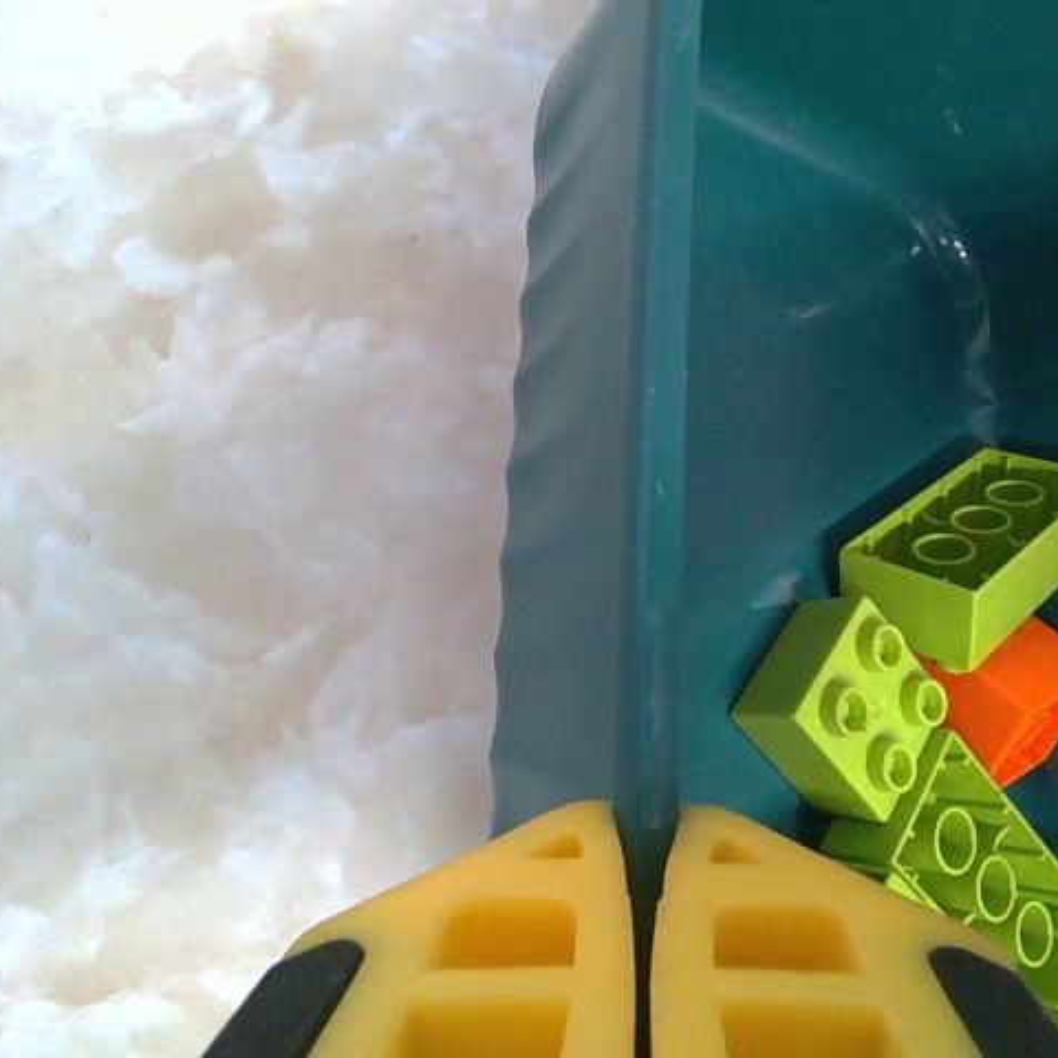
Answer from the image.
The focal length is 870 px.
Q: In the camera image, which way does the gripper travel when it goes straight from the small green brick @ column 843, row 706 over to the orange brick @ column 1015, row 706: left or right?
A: right
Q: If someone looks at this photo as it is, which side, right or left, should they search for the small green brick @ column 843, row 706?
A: right
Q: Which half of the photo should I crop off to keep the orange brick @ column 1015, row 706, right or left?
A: left
